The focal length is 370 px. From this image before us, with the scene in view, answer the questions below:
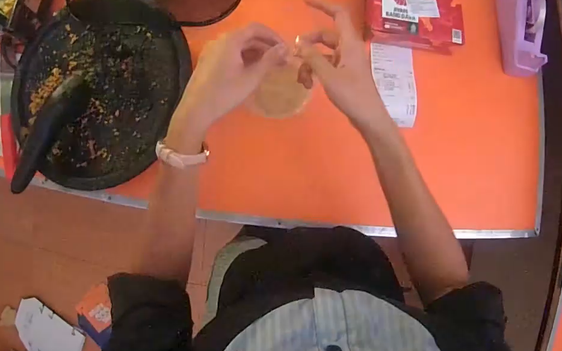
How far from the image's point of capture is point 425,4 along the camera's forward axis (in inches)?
21.87

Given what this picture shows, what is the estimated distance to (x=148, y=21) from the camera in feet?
1.877

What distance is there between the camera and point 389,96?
1.958 ft

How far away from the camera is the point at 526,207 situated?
0.658m

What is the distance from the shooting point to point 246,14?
1.939 ft

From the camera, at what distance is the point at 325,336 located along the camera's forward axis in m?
0.269

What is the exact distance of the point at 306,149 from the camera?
670 mm

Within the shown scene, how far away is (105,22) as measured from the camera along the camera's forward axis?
0.565 meters

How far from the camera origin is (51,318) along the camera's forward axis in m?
1.348

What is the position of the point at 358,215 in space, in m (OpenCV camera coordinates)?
(0.154, 0.082, 0.728)
